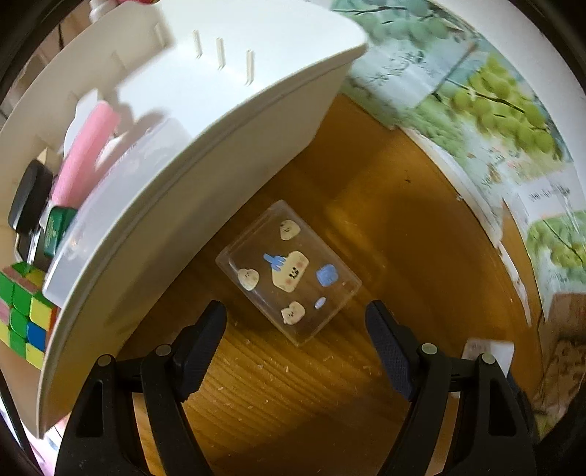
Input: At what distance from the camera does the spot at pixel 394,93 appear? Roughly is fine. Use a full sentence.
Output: The spot at pixel 394,93 appears at a camera distance of 16 centimeters.
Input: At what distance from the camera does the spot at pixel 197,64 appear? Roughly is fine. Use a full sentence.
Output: The spot at pixel 197,64 appears at a camera distance of 14 centimeters.
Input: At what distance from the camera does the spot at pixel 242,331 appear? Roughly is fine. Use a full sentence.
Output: The spot at pixel 242,331 appears at a camera distance of 12 centimeters.
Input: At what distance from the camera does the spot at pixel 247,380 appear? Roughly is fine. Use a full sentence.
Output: The spot at pixel 247,380 appears at a camera distance of 12 centimeters.
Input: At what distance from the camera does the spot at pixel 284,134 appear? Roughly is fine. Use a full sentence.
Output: The spot at pixel 284,134 appears at a camera distance of 9 centimeters.
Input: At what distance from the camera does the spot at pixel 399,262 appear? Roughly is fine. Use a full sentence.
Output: The spot at pixel 399,262 appears at a camera distance of 14 centimeters.
